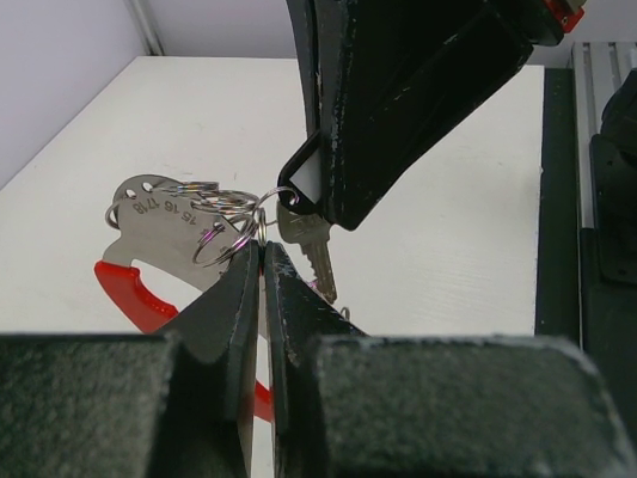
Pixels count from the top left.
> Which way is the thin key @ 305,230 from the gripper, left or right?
Hmm, right.
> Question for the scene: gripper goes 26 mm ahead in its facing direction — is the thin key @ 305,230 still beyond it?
nope
